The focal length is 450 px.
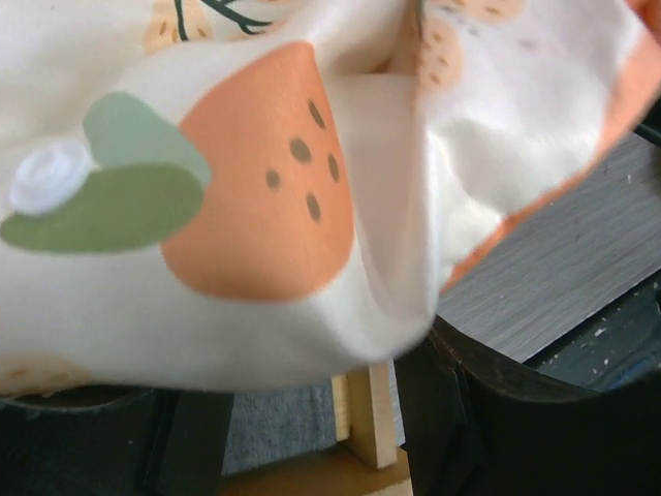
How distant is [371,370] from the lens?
0.180 meters

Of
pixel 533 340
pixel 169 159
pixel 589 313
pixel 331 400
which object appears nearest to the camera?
pixel 169 159

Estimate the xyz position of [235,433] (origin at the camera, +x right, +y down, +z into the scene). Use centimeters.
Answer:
(-3.7, 7.2, 17.3)

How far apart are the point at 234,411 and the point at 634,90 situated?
161 millimetres

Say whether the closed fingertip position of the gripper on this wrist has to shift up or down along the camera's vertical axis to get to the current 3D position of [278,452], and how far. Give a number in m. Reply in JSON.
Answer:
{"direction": "down", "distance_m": 0.064}

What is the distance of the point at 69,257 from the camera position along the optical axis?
0.057 m

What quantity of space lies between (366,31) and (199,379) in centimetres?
5.9

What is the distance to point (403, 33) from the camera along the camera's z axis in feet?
0.235

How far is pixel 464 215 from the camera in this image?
0.069 metres

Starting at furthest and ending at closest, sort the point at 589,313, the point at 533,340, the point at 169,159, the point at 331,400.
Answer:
the point at 589,313 > the point at 533,340 > the point at 331,400 > the point at 169,159

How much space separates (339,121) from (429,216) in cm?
2.0

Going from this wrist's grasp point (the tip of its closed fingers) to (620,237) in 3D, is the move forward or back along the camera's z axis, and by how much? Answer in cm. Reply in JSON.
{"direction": "forward", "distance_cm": 25.9}

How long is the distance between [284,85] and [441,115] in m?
0.023

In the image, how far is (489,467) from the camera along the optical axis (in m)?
0.064

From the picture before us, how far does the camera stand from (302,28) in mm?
67

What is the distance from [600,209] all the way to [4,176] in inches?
17.44

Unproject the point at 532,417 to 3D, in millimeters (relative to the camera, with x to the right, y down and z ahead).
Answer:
(23, 19, 50)

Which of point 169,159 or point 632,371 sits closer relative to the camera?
point 169,159

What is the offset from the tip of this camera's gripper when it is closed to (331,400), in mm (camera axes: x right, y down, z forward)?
(3, 46, 38)

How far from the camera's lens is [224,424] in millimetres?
112

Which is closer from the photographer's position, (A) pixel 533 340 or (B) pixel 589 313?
(A) pixel 533 340

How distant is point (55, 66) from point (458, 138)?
61 millimetres

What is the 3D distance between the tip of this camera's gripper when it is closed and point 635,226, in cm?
40.0

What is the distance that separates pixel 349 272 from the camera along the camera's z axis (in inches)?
2.46

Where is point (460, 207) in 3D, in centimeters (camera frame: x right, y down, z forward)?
(2.0, -0.6, 6.9)

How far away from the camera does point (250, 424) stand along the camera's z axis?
0.574 feet
